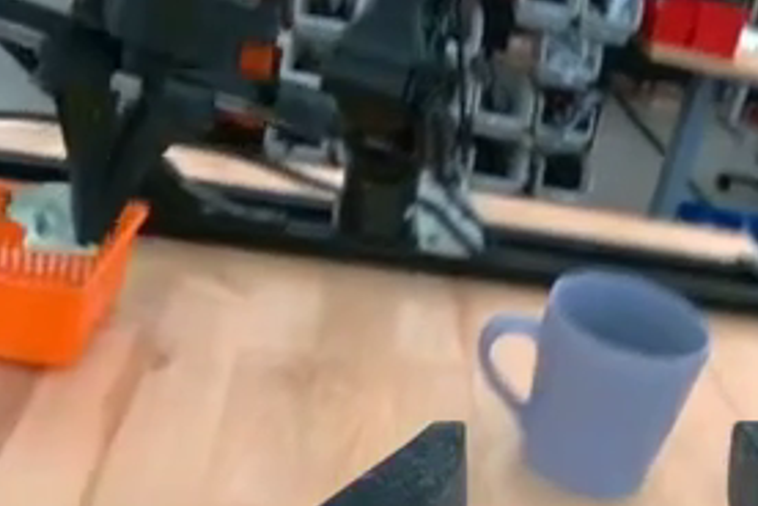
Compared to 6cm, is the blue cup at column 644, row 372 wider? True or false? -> true
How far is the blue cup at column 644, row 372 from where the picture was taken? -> 43.4cm
